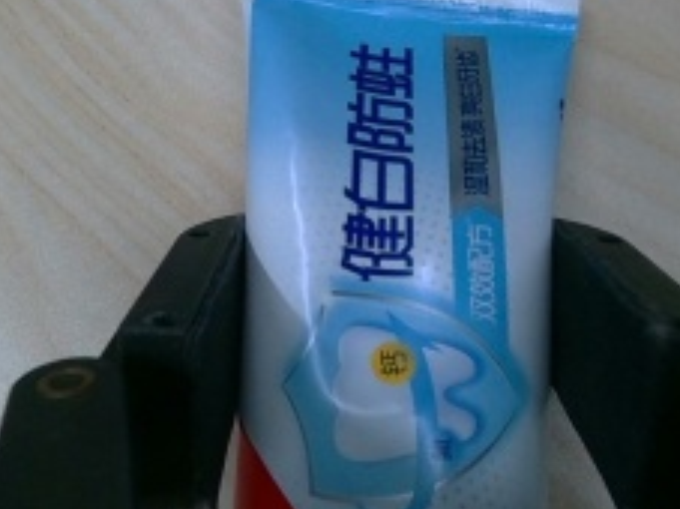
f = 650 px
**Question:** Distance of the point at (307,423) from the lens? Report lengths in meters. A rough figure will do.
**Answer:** 0.08

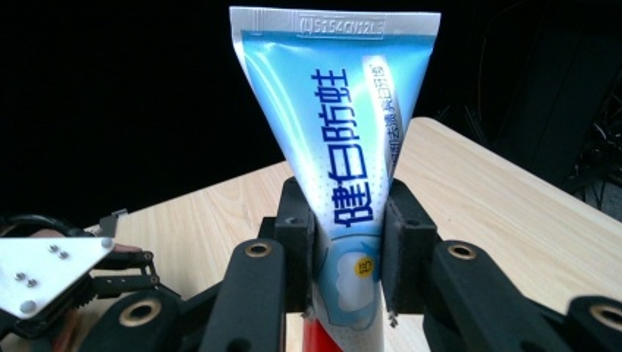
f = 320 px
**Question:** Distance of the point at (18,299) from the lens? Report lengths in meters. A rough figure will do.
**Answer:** 0.18

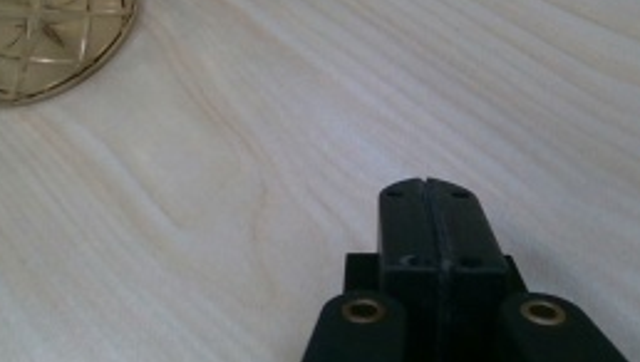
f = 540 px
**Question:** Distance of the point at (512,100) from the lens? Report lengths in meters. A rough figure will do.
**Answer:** 0.14

